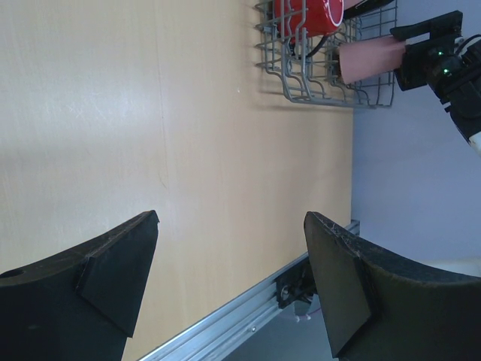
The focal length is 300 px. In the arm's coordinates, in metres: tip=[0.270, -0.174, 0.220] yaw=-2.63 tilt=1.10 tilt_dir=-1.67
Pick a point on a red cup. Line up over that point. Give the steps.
Red cup: at (325, 14)
Where the gripper would land: (79, 191)
Gap right in the image ≈ 0.317 m
Gap up in the image ≈ 0.248 m
Image right, in the arm's axes = (cos(yaw), sin(yaw)) = (cos(-2.63), sin(-2.63)) = (-0.872, -0.490)
Image up, in the arm's axes = (-sin(yaw), cos(yaw)) = (0.490, -0.872)
Move = gap right · image right + gap up · image up = 0.317 · (-0.872, -0.490) + 0.248 · (0.490, -0.872) = (-0.155, -0.372) m
New position = tip + move = (0.270, -0.174) + (-0.155, -0.372) = (0.115, -0.546) m
Length of the move = √((-0.155)² + (-0.372)²) = 0.403 m
Already lined up (within 0.02 m)? 0.403 ≥ 0.02, so no
